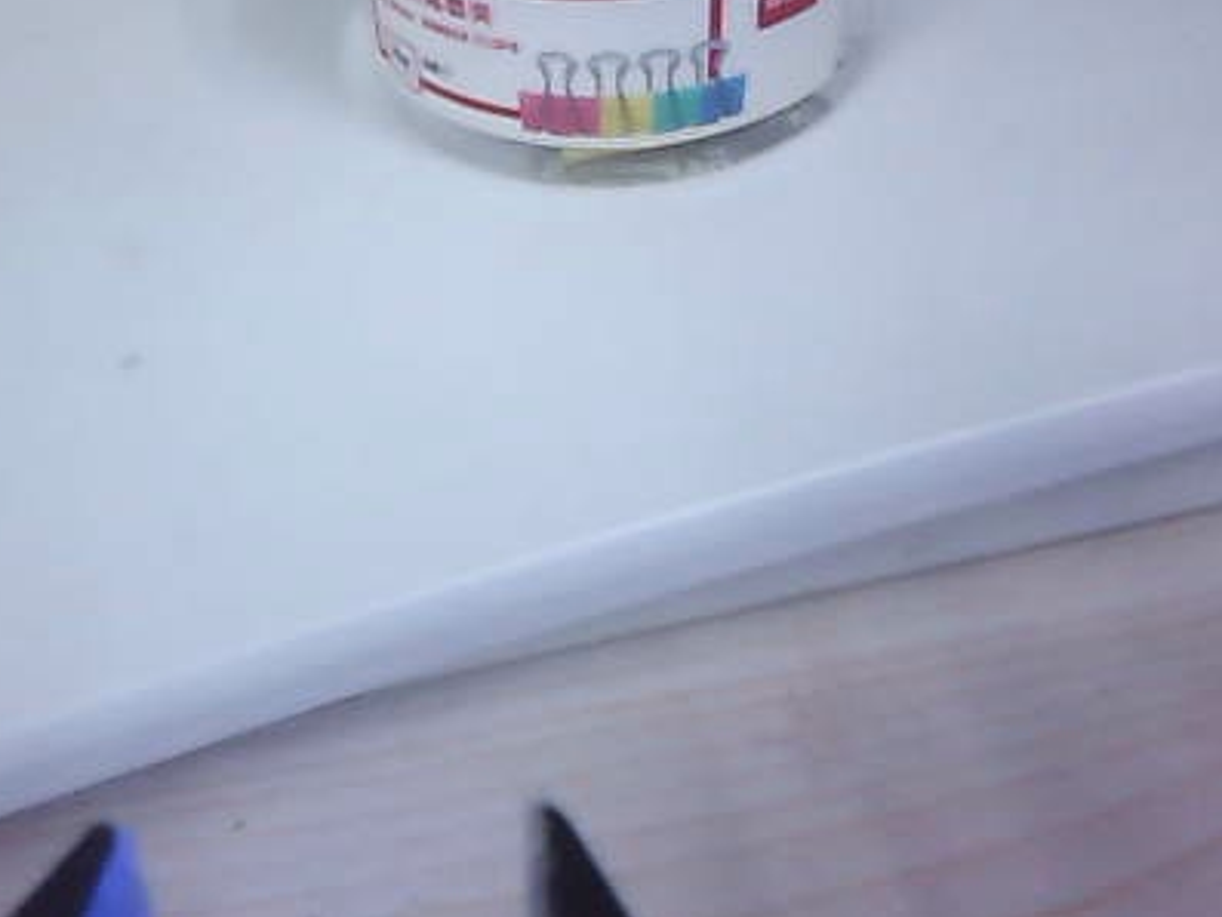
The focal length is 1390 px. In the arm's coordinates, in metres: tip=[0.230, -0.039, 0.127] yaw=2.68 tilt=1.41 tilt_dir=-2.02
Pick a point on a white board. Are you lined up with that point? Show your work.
White board: at (78, 450)
Spot straight below the gripper: below the image
Offset right in the image ≈ -0.060 m
Offset up in the image ≈ 0.107 m
Image right, in the arm's axes = (cos(yaw), sin(yaw)) = (cos(2.68), sin(2.68)) = (-0.895, 0.445)
Image up, in the arm's axes = (-sin(yaw), cos(yaw)) = (-0.445, -0.895)
Move = offset right × image right + offset up × image up = -0.060 × (-0.895, 0.445) + 0.107 × (-0.445, -0.895) = (0.006, -0.122) m
Goal = tip + move = (0.230, -0.039) + (0.006, -0.122) = (0.236, -0.161) m
Distance to move = √(0.006² + (-0.122)²) = 0.122 m
Lined up (within 0.02 m)? 0.122 ≥ 0.02, so no
